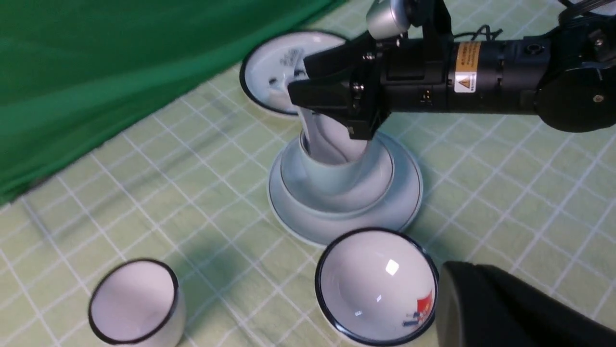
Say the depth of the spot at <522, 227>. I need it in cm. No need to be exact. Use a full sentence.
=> The estimated depth of the spot at <522, 227> from the camera is 48 cm.
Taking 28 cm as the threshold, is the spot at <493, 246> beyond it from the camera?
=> yep
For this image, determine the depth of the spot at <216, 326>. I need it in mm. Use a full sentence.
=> In camera coordinates, the spot at <216, 326> has a depth of 431 mm.
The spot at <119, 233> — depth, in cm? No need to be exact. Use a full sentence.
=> From the viewpoint of this photo, the spot at <119, 233> is 50 cm away.
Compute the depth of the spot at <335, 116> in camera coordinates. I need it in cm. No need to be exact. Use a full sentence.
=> Relative to the camera, the spot at <335, 116> sits at a depth of 38 cm.
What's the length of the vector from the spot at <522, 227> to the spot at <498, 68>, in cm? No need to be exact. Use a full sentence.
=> The real-world distance between the spot at <522, 227> and the spot at <498, 68> is approximately 23 cm.
